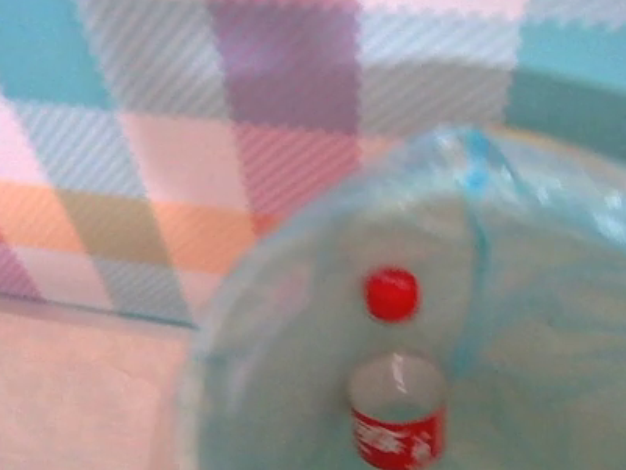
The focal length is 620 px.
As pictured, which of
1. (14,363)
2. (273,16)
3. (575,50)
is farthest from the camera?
(14,363)

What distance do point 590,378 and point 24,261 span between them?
534 mm

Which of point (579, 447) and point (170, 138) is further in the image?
point (170, 138)

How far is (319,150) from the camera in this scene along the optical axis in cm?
42.7

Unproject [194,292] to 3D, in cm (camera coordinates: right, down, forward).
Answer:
(-11.5, 5.7, 59.3)

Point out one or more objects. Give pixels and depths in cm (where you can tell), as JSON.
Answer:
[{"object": "clear bottle", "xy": [394, 414]}, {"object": "bin", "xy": [611, 306], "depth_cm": 31.5}]

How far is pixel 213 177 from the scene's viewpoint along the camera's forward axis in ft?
1.543

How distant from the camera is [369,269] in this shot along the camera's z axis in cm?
33.7

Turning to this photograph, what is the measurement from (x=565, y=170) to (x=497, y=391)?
0.590 feet

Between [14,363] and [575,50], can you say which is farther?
[14,363]

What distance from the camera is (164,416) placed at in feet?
1.823

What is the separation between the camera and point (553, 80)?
0.348 meters

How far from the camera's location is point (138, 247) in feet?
1.842

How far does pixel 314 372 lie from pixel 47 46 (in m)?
0.275

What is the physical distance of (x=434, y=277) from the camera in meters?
0.355

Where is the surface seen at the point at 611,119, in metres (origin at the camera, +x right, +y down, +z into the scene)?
(0.173, -0.066, 0.358)

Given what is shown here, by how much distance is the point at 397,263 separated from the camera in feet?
1.122

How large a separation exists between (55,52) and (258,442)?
28.7cm
